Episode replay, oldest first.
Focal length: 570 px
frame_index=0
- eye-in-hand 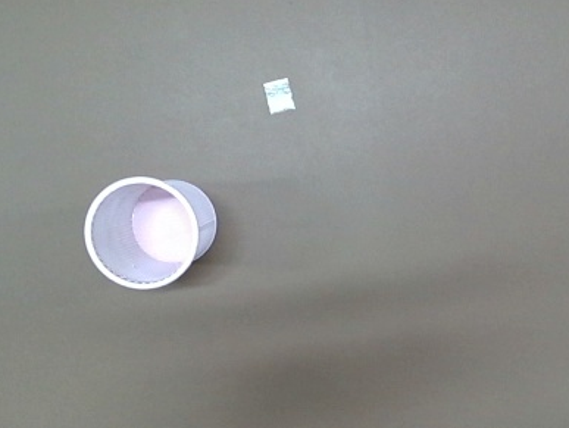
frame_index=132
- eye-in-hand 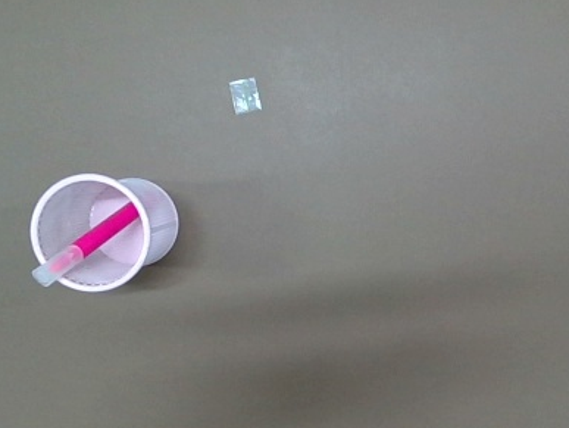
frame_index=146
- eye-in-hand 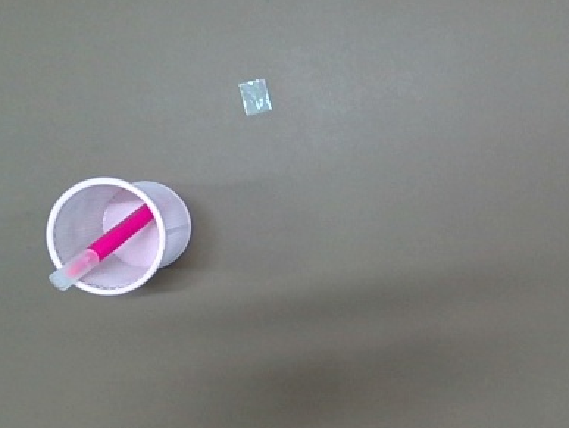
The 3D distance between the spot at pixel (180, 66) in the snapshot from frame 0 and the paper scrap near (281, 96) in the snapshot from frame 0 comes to 4 inches.
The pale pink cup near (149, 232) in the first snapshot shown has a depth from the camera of 22 inches.
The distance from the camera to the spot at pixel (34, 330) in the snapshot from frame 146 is 22 inches.
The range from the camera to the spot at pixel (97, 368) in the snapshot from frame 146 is 22 inches.
